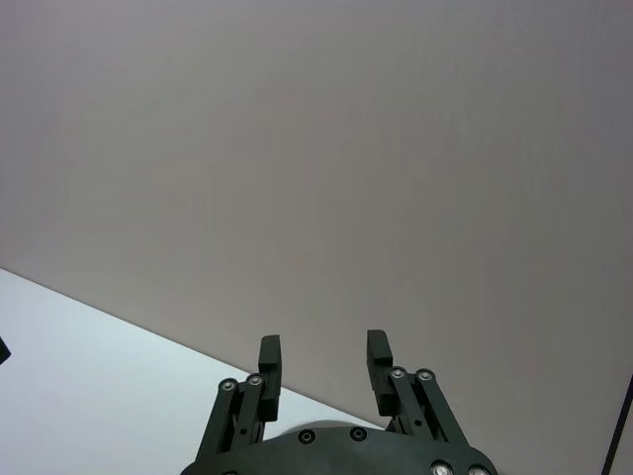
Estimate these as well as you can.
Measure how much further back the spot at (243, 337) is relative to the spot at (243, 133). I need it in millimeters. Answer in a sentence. Measured from the camera, the spot at (243, 337) sits behind the spot at (243, 133) by 60 millimeters.
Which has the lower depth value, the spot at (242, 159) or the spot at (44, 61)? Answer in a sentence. Weighing the spot at (242, 159) against the spot at (44, 61) for camera distance, the nearer is the spot at (242, 159).
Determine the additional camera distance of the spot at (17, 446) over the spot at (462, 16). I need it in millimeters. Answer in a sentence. How much farther the spot at (17, 446) is than the spot at (462, 16) from the camera: 75 millimeters.
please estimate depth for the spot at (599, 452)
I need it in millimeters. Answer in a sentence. Looking through the camera, the spot at (599, 452) is about 290 millimeters away.
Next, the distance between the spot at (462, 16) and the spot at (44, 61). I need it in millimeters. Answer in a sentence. Measured point to point, the spot at (462, 16) and the spot at (44, 61) are 542 millimeters apart.
